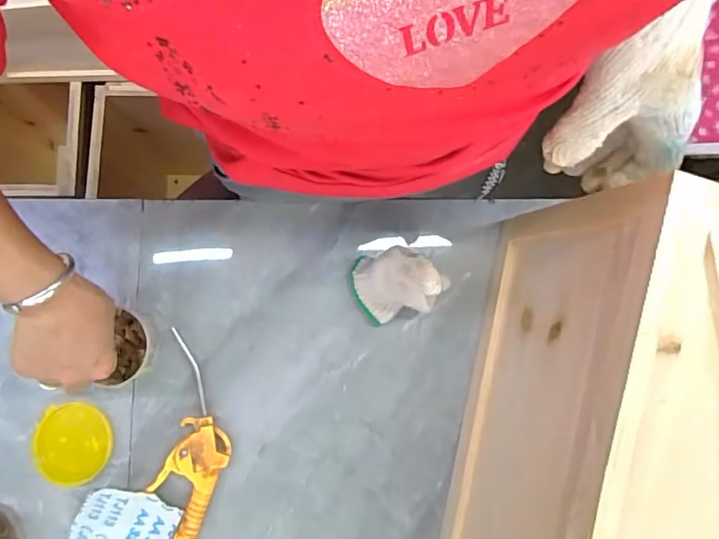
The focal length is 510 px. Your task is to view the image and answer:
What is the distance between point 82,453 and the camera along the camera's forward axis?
0.510 meters

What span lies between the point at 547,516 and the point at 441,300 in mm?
228

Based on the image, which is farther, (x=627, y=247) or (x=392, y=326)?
(x=392, y=326)

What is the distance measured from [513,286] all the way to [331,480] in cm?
27.1

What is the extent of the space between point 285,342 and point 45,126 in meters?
0.852

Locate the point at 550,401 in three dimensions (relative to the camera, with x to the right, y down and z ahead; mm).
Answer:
(145, 102, 462)

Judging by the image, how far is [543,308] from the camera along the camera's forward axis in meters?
0.503

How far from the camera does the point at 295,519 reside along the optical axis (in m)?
0.545

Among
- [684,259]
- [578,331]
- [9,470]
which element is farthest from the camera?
[9,470]

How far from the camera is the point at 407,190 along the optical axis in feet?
1.367

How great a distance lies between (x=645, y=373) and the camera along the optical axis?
36.5cm

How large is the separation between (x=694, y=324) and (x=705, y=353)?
0.066ft

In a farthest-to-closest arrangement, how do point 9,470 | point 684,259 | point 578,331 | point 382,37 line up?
point 9,470 → point 578,331 → point 684,259 → point 382,37

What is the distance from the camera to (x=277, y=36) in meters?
0.167

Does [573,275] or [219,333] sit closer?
[573,275]

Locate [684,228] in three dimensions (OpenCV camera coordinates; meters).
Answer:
(0.195, -0.029, 0.364)

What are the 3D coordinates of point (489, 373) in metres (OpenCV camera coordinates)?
(0.122, 0.101, 0.567)

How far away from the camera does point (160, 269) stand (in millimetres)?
543

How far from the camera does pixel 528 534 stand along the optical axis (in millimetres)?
444

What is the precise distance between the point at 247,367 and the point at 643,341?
13.87 inches

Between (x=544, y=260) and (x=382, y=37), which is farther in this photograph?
(x=544, y=260)

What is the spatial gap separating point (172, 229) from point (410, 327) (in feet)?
0.933

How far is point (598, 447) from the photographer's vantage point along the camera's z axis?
0.375m
